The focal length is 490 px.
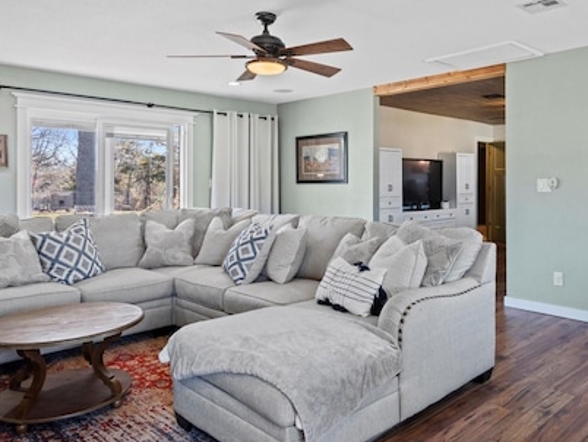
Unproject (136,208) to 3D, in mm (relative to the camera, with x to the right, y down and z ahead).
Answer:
(-1944, -178, 6359)

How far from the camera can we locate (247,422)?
213 centimetres

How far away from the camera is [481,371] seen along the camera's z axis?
293 centimetres

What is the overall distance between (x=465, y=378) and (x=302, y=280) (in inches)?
56.1

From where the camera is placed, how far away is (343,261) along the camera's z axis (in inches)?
119

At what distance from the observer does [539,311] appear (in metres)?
4.50

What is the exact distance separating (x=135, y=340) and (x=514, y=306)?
3473 mm

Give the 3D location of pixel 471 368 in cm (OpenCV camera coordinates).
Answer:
(105, 86, 283)

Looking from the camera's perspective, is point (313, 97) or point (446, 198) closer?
point (313, 97)

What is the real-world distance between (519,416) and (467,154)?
6438mm

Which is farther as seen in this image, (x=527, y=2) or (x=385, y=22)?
(x=385, y=22)

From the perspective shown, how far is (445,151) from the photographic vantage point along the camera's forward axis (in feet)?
26.7

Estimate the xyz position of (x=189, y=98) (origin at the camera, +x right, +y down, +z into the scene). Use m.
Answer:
(-1.37, -1.65, 6.56)

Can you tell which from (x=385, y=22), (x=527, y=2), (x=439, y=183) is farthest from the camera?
(x=439, y=183)

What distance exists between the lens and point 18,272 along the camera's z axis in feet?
12.3

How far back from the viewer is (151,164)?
6.43 meters

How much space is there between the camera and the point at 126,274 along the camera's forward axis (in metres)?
4.24

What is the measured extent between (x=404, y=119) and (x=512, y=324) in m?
4.13

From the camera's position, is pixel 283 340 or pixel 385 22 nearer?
pixel 283 340

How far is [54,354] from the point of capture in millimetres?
3802

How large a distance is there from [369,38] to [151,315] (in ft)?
9.46

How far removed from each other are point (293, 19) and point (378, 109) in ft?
9.49

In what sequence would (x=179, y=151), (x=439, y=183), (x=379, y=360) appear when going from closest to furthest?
(x=379, y=360) → (x=179, y=151) → (x=439, y=183)
